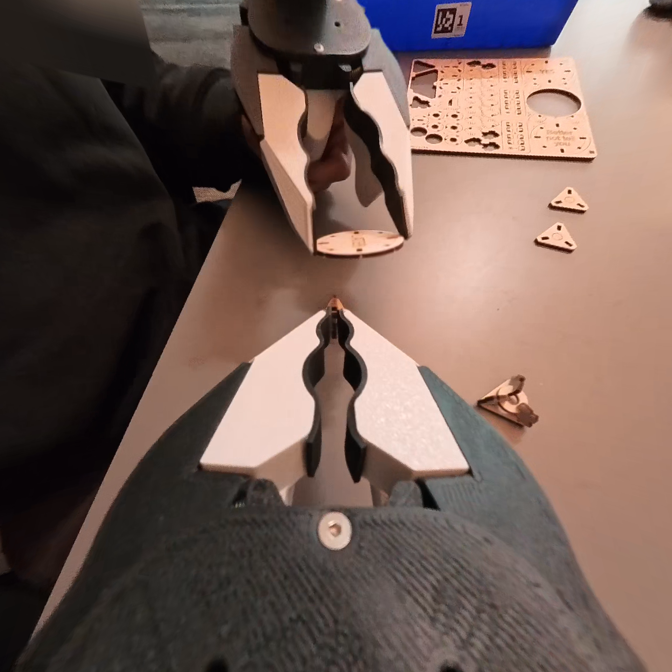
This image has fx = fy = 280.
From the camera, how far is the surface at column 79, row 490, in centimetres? 23.3 centimetres
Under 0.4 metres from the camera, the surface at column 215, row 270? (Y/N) Y
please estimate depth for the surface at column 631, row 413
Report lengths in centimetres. 17.6 centimetres
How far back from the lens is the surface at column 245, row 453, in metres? 0.067 metres
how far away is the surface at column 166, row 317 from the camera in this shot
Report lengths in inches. 9.3 inches
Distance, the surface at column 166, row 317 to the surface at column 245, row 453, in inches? 8.4 inches
